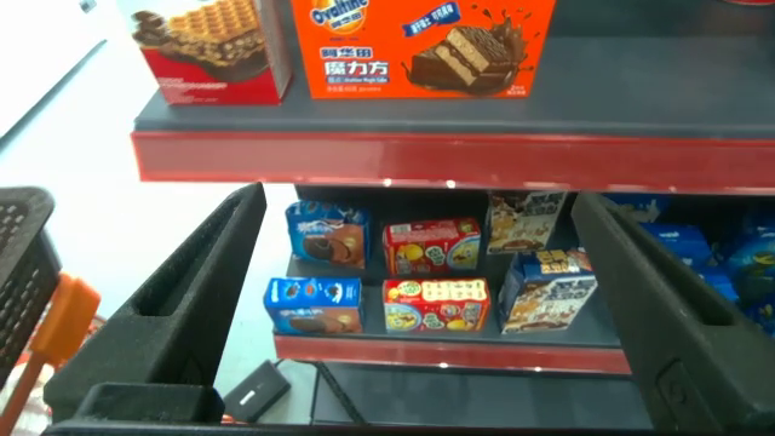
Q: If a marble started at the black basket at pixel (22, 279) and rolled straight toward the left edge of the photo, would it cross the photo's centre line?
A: no
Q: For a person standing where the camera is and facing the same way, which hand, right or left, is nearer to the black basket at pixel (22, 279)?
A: left
